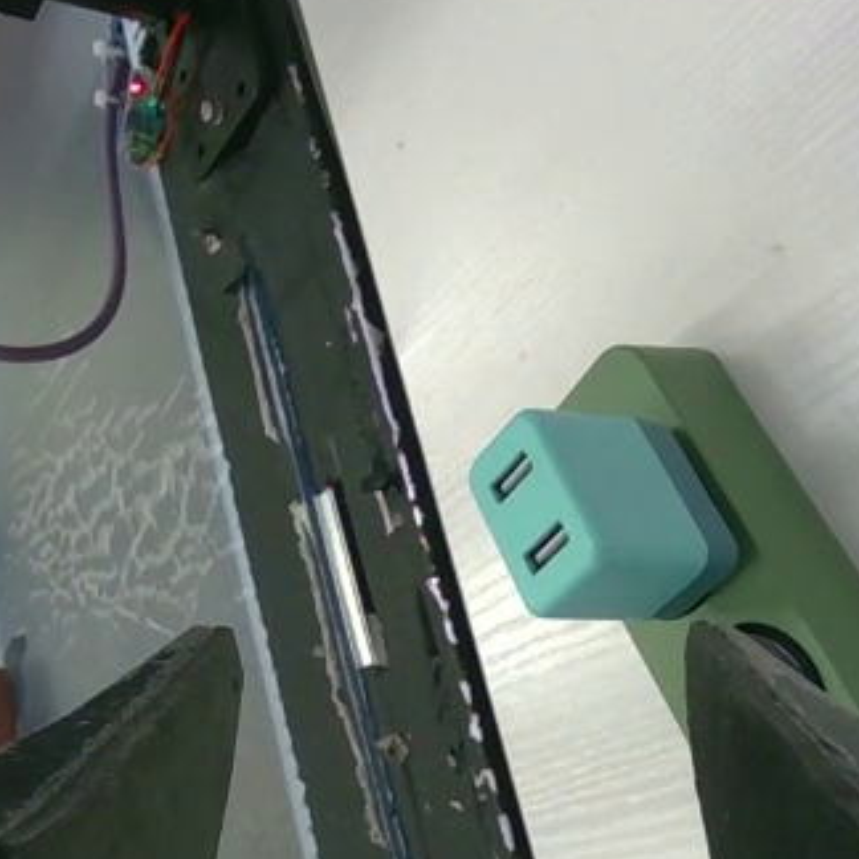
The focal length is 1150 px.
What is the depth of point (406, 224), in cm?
39.4
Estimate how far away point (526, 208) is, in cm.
34.5
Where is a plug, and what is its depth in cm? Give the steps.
Position in the image: (603, 518)
Endpoints: (551, 413), (653, 617)
Apparent span = sqrt((653 - 551)^2 + (617 - 413)^2) = 228 px
True span ≈ 4.8 cm
Depth = focal length * true span / apparent span = 1150 * 4.8 / 228 = 24.2 cm
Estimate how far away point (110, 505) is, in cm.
59.9
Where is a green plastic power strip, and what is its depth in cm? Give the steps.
Position in the image: (799, 603)
Endpoints: (648, 659), (834, 537)
Apparent span = sqrt((834 - 648)^2 + (659 - 537)^2) = 222 px
True span ≈ 5.1 cm
Depth = focal length * true span / apparent span = 1150 * 5.1 / 222 = 26.4 cm
